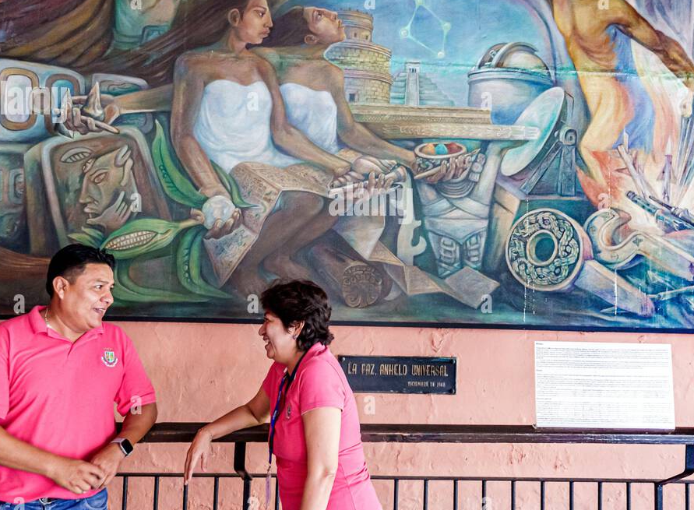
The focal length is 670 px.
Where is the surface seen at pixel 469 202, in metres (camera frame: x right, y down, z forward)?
(0.67, -0.29, 3.67)

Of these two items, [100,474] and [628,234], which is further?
[628,234]

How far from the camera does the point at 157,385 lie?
3.60 m

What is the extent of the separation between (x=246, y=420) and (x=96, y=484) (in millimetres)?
547

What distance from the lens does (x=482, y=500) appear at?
3450 millimetres

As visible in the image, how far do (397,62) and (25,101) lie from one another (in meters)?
2.02

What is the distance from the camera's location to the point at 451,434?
9.01 ft

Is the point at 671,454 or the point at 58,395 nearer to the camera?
the point at 58,395

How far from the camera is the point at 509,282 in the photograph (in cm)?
365

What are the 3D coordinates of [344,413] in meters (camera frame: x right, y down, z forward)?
(-0.01, 0.49, 2.06)

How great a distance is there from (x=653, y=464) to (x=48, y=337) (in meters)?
3.09

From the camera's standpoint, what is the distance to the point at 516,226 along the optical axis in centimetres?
366

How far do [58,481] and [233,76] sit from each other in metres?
2.30

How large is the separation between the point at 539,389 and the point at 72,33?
303cm

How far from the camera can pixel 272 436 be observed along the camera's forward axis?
214 centimetres

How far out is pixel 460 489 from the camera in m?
3.62

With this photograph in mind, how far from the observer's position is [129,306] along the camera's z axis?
11.8 ft

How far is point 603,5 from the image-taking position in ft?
12.3

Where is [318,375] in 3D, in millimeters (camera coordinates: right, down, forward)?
(-83, 361, 2021)

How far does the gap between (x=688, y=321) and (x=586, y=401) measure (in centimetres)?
132
